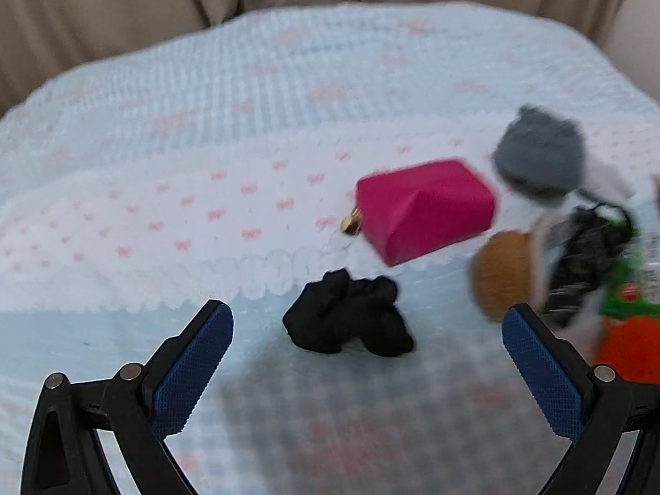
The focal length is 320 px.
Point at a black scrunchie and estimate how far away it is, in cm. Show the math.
Location: (351, 319)
Opposite edges: (288, 309), (401, 314)
Size in the image = √((401 - 288)² + (314 - 309)²) = 113 px
Physical size ≈ 7.3 cm
Depth = focal length × physical size / size in the image = 320 × 7.3 / 113 = 20.7 cm
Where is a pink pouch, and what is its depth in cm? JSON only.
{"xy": [424, 209], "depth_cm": 23.4}
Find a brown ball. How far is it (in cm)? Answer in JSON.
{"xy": [500, 280], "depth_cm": 21.1}
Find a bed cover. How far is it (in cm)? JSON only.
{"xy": [160, 128], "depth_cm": 33.4}
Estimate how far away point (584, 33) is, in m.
0.69
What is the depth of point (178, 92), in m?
0.39
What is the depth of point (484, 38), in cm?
51.6
